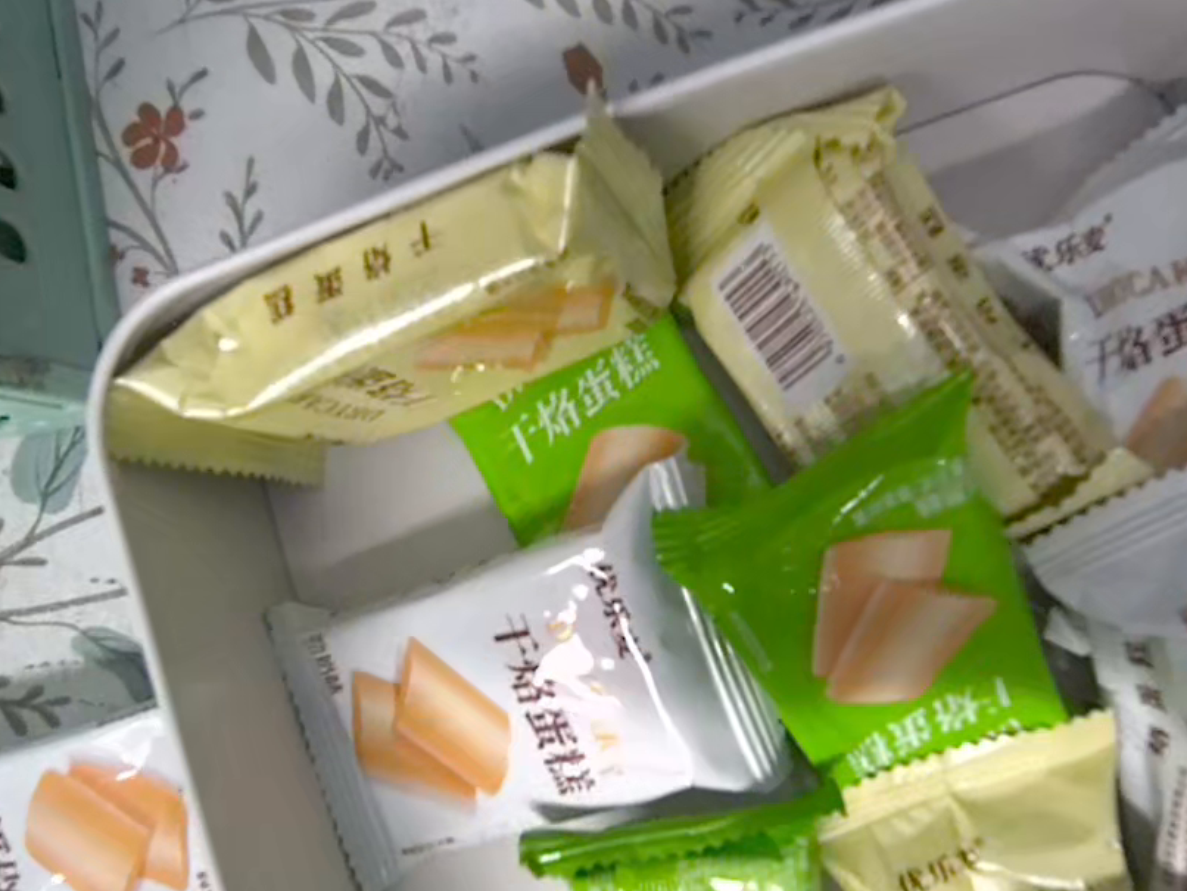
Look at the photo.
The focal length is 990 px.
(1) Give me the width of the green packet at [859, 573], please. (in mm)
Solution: Around 45 mm
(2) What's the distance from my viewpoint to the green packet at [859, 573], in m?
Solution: Around 0.150 m
